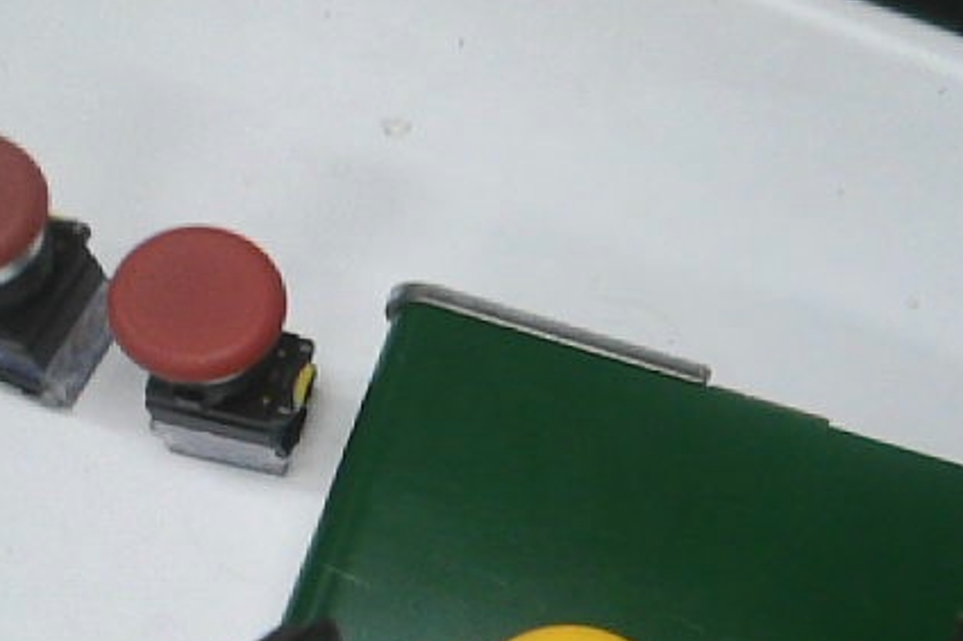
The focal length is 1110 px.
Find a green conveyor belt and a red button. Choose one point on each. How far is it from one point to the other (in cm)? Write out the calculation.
Green conveyor belt: pixel (532, 480), depth ≈ 25.9 cm
Red button: pixel (198, 296), depth ≈ 25.3 cm
Difference in the image plane ≈ 8.5 cm
Depth difference = 25.9 − 25.3 = 0.6 cm
Straight-line distance = √(difference in the image plane² + depth difference²) = √(8.5² + 0.6²) = 8.5 cm
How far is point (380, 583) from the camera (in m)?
0.24
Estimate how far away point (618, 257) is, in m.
0.36
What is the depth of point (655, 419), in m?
0.27
